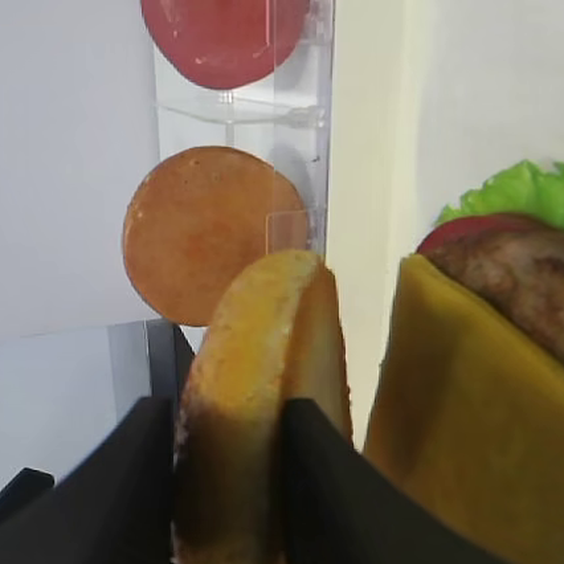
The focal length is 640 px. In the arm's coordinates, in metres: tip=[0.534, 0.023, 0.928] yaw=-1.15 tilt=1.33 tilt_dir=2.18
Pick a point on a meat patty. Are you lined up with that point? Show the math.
Meat patty: at (563, 298)
Going straight down, the gripper lands at: (523, 382)
Offset right in the picture ≈ -0.003 m
Offset up in the picture ≈ 0.019 m
Picture right, in the arm's axes = (cos(yaw), sin(yaw)) = (cos(-1.15), sin(-1.15)) = (0.408, -0.913)
Picture up, in the arm's axes = (-sin(yaw), cos(yaw)) = (0.913, 0.408)
Move = offset right × picture right + offset up × picture up = -0.003 × (0.408, -0.913) + 0.019 × (0.913, 0.408) = (0.016, 0.010) m
Target = tip + move = (0.534, 0.023) + (0.016, 0.010) = (0.550, 0.033) m
Distance to move = √(0.016² + 0.010²) = 0.019 m
Lined up (within 0.02 m)? 0.019 < 0.02, so yes
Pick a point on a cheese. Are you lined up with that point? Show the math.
Cheese: at (483, 424)
Going straight down, the gripper lands at: (523, 382)
Offset right in the picture ≈ -0.005 m
Offset up in the picture ≈ -0.016 m
Picture right, in the arm's axes = (cos(yaw), sin(yaw)) = (cos(-1.15), sin(-1.15)) = (0.408, -0.913)
Picture up, in the arm's axes = (-sin(yaw), cos(yaw)) = (0.913, 0.408)
Move = offset right × picture right + offset up × picture up = -0.005 × (0.408, -0.913) + (-0.016) × (0.913, 0.408) = (-0.017, -0.002) m
Target = tip + move = (0.534, 0.023) + (-0.017, -0.002) = (0.517, 0.021) m
Distance to move = √((-0.017)² + (-0.002)²) = 0.017 m
Lined up (within 0.02 m)? 0.017 < 0.02, so yes
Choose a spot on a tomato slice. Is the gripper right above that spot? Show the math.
Tomato slice: at (470, 229)
Going straight down, the gripper lands at: (523, 382)
Offset right in the picture ≈ -0.040 m
Offset up in the picture ≈ 0.016 m
Picture right, in the arm's axes = (cos(yaw), sin(yaw)) = (cos(-1.15), sin(-1.15)) = (0.408, -0.913)
Picture up, in the arm's axes = (-sin(yaw), cos(yaw)) = (0.913, 0.408)
Move = offset right × picture right + offset up × picture up = -0.040 × (0.408, -0.913) + 0.016 × (0.913, 0.408) = (-0.002, 0.043) m
Target = tip + move = (0.534, 0.023) + (-0.002, 0.043) = (0.532, 0.066) m
Distance to move = √((-0.002)² + 0.043²) = 0.043 m
Lined up (within 0.02 m)? 0.043 ≥ 0.02, so no
